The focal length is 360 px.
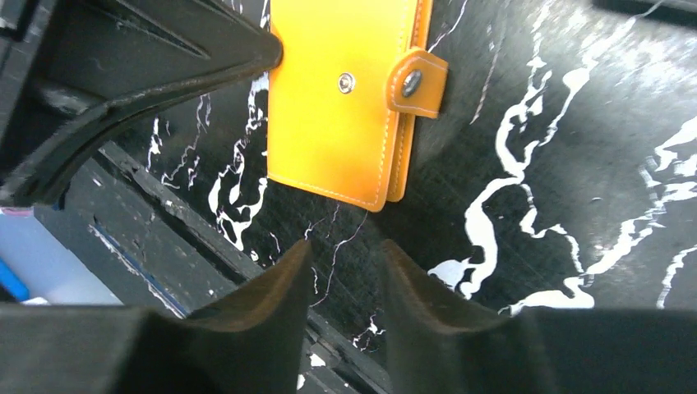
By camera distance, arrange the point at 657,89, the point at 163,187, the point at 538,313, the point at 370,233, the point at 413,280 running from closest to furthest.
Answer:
the point at 538,313 < the point at 413,280 < the point at 657,89 < the point at 370,233 < the point at 163,187

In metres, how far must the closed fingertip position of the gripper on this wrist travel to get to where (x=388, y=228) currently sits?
0.041

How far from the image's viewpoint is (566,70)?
0.131 metres

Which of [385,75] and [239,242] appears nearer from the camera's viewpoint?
[385,75]

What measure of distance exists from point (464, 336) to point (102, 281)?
1.314 ft

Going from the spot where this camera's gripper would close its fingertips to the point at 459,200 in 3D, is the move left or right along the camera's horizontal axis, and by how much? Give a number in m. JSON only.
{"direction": "right", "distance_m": 0.052}

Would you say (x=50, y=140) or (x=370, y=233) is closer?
(x=50, y=140)

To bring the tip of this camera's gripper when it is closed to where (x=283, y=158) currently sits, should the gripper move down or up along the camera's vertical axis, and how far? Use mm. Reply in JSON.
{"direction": "up", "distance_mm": 40}

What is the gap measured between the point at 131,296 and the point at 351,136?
0.288 meters

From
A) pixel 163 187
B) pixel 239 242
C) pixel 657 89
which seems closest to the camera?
pixel 657 89

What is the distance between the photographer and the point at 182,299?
0.962 ft

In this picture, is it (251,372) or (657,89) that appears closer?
(251,372)

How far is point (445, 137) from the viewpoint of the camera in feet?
0.518

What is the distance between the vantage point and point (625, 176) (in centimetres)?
13.1

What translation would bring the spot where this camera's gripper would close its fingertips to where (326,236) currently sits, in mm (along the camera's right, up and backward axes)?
(-11, -2, -54)

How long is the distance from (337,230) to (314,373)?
0.114 meters

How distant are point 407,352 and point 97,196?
335 millimetres

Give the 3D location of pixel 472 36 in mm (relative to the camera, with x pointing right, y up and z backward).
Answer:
(50, 66, -142)

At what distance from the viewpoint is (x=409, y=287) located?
9.2cm

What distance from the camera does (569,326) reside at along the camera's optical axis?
0.107 feet

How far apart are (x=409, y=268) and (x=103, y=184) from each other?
1.009 feet

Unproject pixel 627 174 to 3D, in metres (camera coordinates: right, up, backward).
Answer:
(0.103, 0.010, -0.130)

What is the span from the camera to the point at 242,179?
223 millimetres

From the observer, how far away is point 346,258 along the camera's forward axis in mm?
201

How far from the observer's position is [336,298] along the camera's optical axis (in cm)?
21.2

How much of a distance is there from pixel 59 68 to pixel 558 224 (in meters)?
0.191

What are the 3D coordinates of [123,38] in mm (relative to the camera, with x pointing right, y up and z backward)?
(-80, 58, -126)
